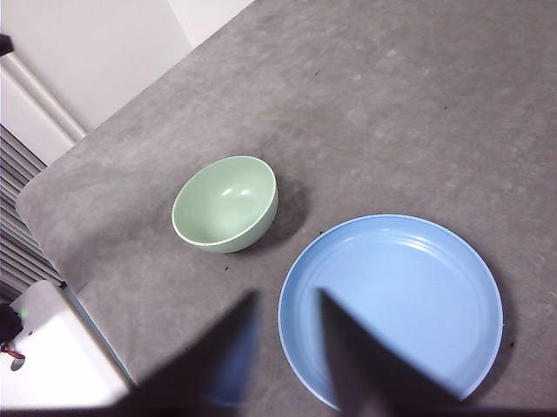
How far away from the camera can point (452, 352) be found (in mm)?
341

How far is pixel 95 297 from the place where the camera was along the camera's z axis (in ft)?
1.668

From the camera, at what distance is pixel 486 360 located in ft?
1.032

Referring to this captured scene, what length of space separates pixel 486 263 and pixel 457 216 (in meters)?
0.059

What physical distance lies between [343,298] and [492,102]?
0.316 meters

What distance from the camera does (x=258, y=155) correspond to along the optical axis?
57.5cm

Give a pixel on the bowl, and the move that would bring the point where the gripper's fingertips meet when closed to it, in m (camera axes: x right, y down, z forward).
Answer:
[224,201], offset (-0.084, -0.037, 0.405)

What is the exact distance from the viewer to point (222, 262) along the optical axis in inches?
18.85

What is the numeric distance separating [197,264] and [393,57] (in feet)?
1.405

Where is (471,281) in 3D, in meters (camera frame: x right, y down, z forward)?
(0.172, 0.069, 0.366)

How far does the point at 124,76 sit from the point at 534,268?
135.8 cm

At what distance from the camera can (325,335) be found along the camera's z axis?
0.108 m

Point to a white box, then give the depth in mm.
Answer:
(53, 356), 475 mm

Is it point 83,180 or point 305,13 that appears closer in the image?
point 83,180

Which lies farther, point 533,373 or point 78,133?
point 78,133

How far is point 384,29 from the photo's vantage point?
0.663 meters

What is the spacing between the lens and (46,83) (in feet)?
3.981

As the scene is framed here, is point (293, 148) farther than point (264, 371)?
Yes

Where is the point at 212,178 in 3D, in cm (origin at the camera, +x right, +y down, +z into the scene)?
(-9.7, -3.8, 52.1)
